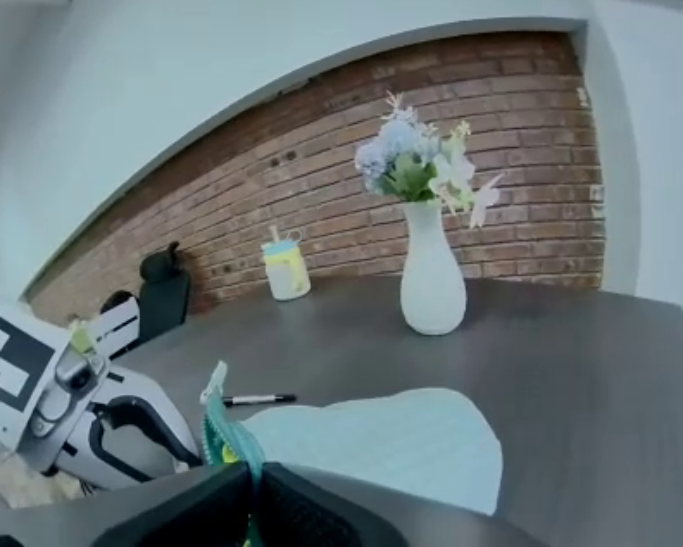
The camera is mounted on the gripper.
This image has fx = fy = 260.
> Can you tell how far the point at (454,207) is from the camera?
32.9 centimeters.
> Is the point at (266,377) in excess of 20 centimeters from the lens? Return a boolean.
True
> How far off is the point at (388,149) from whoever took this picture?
31.7 centimeters.
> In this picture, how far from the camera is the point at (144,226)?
119.1 centimeters.
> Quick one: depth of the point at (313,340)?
47.4 centimeters.
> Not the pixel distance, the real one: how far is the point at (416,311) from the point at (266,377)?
26.3 centimeters.
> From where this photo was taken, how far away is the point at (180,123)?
87.2 centimeters.
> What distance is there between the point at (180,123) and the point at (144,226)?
65.2 centimeters.
